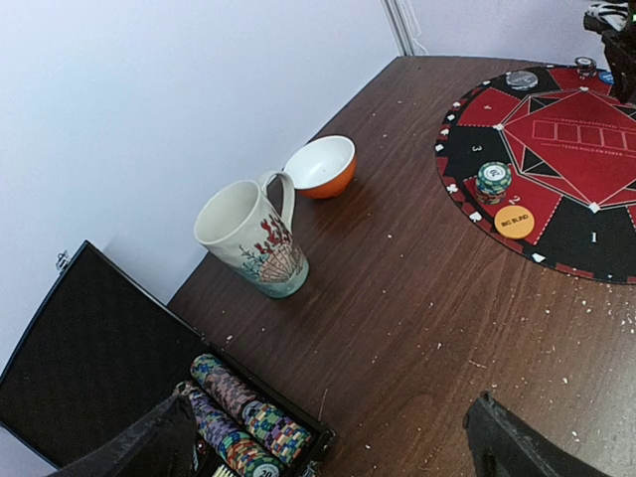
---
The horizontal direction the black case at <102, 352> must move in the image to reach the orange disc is right.
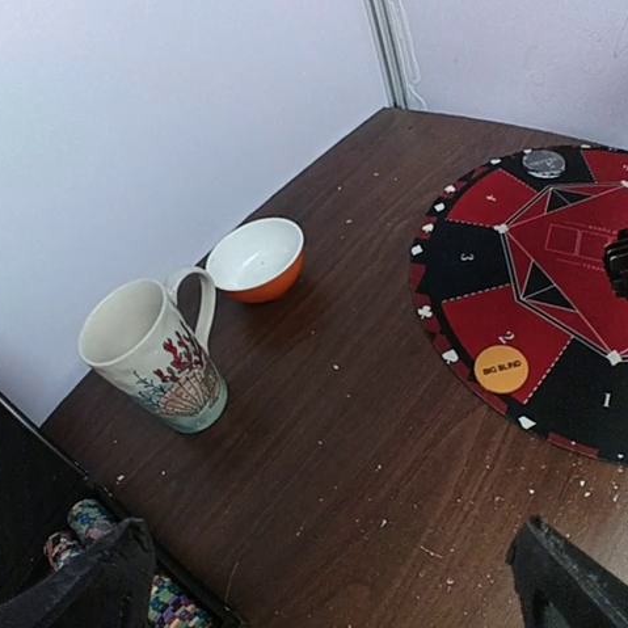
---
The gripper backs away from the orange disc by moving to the left.
